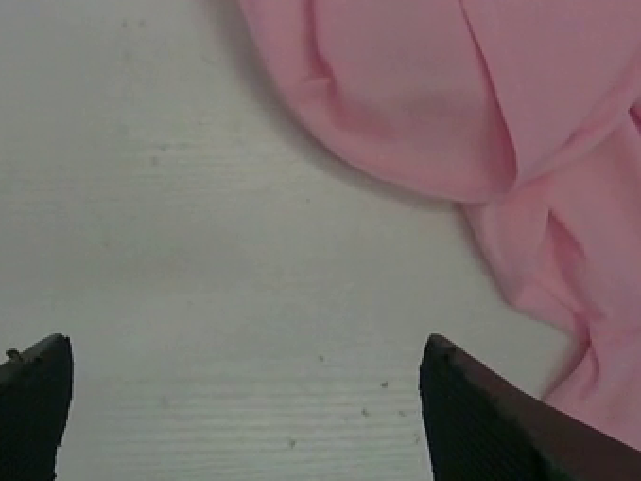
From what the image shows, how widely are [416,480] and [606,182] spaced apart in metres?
0.172

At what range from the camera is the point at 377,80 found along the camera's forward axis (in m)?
0.333

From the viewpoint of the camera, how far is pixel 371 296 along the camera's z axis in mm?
337

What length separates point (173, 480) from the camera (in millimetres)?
311

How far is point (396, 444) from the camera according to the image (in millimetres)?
340

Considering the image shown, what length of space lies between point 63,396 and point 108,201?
175 mm

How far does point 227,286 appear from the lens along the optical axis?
31.9cm

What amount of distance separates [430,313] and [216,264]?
0.102 meters

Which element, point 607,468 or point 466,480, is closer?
point 607,468

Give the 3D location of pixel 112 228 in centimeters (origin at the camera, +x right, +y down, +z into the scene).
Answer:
(-8.8, -0.5, 30.6)

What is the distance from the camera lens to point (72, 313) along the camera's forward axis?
301 millimetres

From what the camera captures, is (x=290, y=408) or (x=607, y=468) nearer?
(x=607, y=468)

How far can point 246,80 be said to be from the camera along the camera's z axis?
12.69 inches

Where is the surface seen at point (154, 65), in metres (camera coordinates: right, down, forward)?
(-0.071, -0.074, 0.311)

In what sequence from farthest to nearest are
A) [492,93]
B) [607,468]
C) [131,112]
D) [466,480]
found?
[492,93], [131,112], [466,480], [607,468]

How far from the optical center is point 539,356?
0.361 m

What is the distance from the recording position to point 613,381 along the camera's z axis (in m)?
0.368

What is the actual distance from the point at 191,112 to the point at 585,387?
0.746 ft

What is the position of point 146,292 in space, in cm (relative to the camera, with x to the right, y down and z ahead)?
(-7.4, 2.2, 30.9)

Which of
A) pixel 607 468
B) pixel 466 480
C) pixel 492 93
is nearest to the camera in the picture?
pixel 607 468

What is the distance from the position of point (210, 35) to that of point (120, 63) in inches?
1.61

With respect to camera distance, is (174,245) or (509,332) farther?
(509,332)

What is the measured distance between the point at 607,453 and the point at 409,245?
0.819 ft
